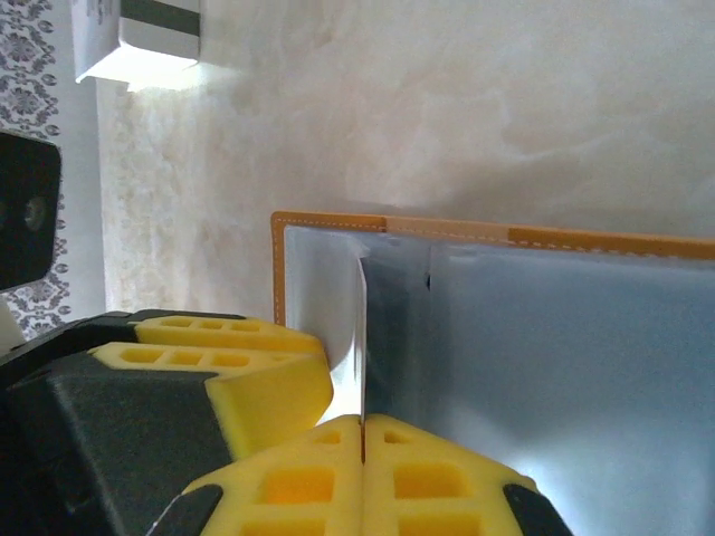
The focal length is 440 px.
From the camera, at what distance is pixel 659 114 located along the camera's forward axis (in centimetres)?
7.7

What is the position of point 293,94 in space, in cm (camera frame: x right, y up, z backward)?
(-2.5, 7.0, -17.2)

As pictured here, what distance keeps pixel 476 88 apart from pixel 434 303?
2.18 inches

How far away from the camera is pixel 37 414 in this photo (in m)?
0.10

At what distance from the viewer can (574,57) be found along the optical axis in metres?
0.09

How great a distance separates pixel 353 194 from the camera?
0.15 m

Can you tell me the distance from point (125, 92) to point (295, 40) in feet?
0.99

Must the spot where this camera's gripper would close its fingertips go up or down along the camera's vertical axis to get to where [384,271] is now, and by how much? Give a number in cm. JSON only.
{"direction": "up", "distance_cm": 3.6}

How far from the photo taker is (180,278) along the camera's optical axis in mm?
304

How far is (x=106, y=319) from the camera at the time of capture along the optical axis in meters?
0.15

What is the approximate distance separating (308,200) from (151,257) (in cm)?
24.8

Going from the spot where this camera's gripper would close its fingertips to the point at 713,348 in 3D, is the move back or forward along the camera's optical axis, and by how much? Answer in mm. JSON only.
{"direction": "back", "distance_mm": 21}

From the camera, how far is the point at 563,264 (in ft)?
0.30

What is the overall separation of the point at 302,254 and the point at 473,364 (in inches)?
3.34

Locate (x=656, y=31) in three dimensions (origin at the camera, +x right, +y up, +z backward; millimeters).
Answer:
(52, 42, -76)

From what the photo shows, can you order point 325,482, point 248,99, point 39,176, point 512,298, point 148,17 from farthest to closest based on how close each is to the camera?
point 148,17 → point 248,99 → point 39,176 → point 512,298 → point 325,482

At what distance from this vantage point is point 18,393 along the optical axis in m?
0.10

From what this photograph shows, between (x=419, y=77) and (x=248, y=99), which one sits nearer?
(x=419, y=77)

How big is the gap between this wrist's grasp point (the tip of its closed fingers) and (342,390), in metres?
0.06

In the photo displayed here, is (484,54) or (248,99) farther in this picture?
(248,99)

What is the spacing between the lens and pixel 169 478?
0.10 metres

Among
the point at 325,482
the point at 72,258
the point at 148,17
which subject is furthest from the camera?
the point at 72,258

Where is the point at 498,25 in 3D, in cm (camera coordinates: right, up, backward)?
(3.2, 5.7, -10.0)

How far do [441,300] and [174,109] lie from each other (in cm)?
24.9

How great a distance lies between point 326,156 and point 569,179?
0.09 metres

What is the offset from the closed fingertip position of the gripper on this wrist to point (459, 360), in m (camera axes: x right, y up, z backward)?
(0.026, 0.013, -0.021)

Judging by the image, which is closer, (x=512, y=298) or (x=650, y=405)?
(x=650, y=405)
